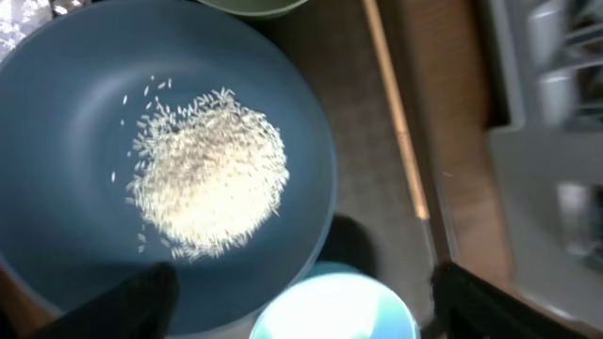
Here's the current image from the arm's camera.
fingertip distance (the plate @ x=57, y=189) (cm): 20.5
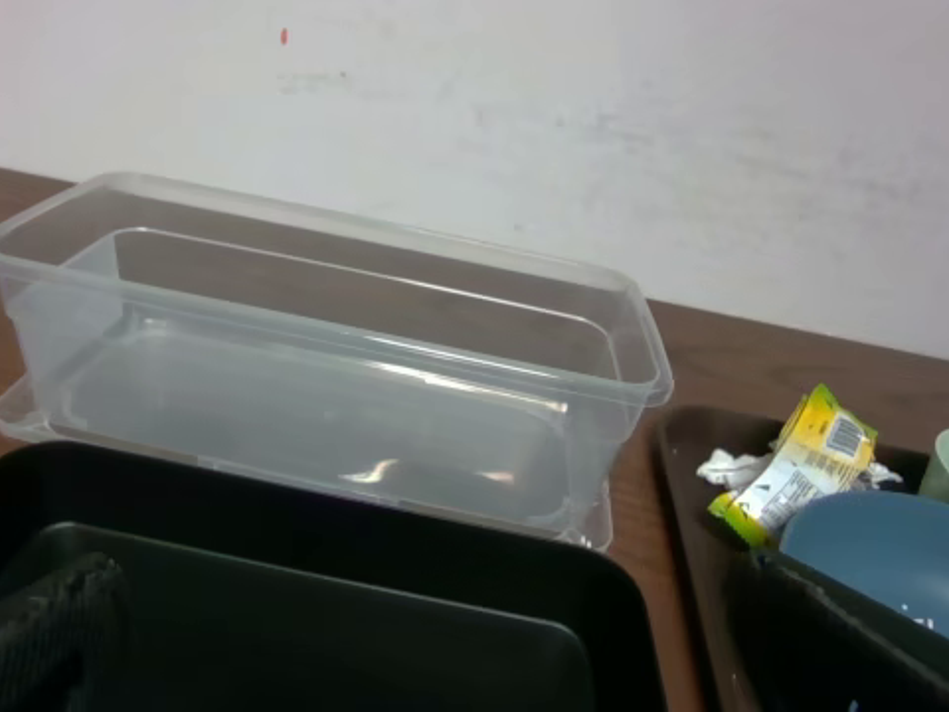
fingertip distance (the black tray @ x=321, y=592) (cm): 20.3
